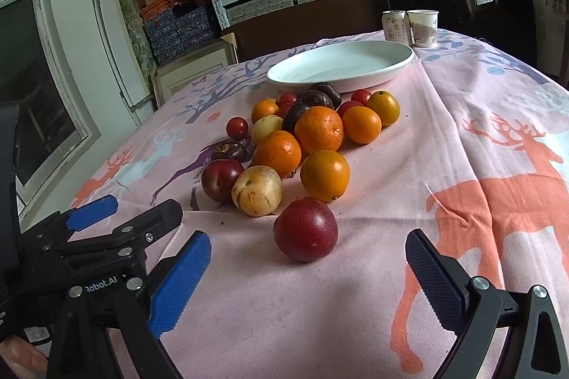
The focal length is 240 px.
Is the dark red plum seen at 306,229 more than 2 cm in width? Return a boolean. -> true
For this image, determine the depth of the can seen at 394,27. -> 45.8 cm
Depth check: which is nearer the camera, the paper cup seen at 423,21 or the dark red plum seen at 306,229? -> the dark red plum
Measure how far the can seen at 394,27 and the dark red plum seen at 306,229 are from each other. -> 50.9 cm
